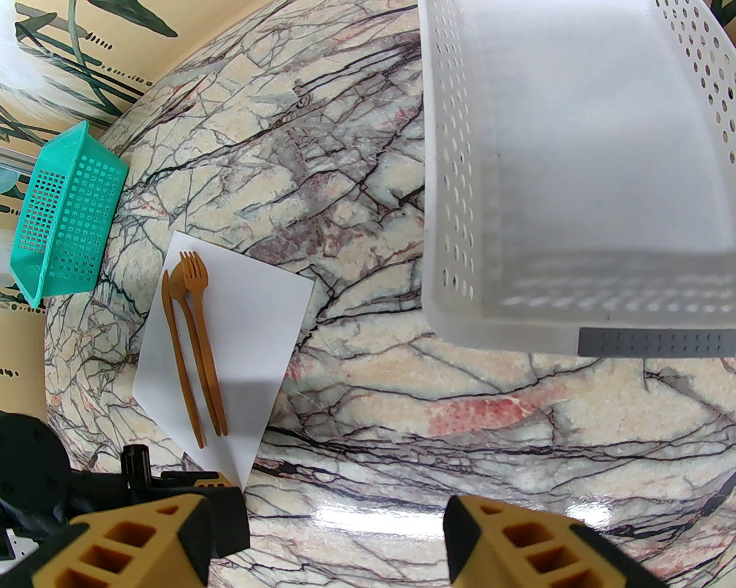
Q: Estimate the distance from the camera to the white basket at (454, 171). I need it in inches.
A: Around 7.2 in
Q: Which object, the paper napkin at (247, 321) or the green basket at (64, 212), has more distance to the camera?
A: The green basket
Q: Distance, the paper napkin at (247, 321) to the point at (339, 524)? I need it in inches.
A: Around 7.0 in
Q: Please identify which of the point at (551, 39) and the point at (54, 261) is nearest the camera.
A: The point at (551, 39)
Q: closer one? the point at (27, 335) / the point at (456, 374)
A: The point at (456, 374)
